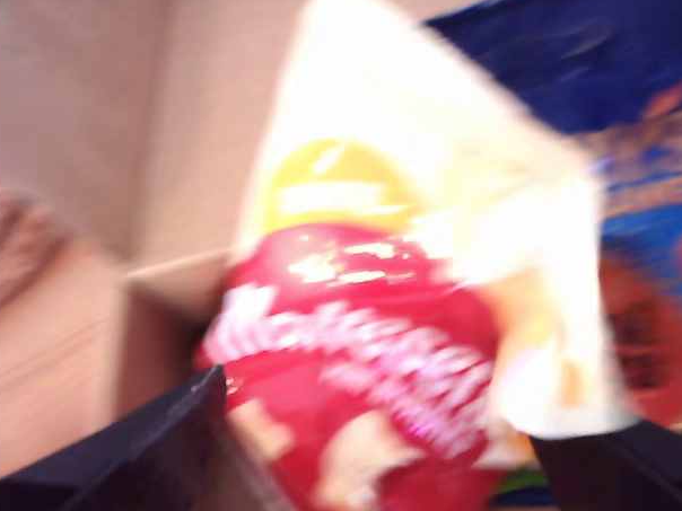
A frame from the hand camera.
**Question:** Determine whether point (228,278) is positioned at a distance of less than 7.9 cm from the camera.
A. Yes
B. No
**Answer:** B

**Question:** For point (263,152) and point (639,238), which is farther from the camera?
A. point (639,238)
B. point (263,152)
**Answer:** B

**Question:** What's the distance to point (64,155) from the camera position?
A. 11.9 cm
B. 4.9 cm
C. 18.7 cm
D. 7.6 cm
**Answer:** C

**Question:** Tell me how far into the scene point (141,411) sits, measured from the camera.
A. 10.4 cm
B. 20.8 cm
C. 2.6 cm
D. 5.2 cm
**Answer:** A

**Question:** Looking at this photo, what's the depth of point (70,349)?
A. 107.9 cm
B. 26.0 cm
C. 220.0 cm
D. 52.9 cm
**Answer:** B

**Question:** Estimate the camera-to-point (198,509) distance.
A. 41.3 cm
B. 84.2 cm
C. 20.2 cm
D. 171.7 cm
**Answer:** C

